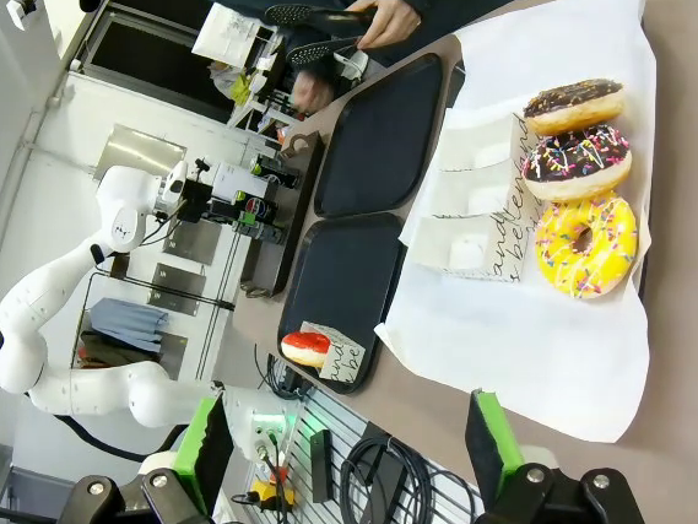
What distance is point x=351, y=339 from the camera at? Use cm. 63.7
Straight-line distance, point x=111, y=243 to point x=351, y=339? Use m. 0.541
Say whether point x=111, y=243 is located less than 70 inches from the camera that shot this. yes
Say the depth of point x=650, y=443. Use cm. 24.2
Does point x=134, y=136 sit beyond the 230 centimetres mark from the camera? yes
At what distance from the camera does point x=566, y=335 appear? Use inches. 12.9
